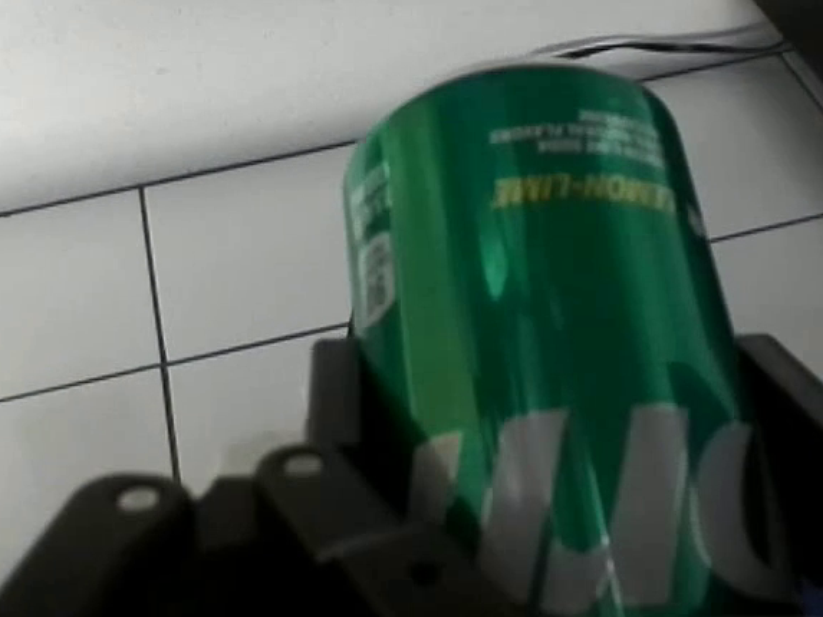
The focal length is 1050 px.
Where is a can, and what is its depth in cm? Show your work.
Position in the image: (545, 263)
Edge pixels: (381, 395), (727, 314)
Size in pixels = √((727 − 381)² + (395 − 314)²) = 355 px
Physical size ≈ 4.9 cm
Distance from the camera = focal length × physical size / size in pixels = 1050 × 4.9 / 355 = 14.5 cm
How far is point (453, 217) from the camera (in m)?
0.145
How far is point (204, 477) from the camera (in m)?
0.745
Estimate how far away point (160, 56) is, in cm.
84.4
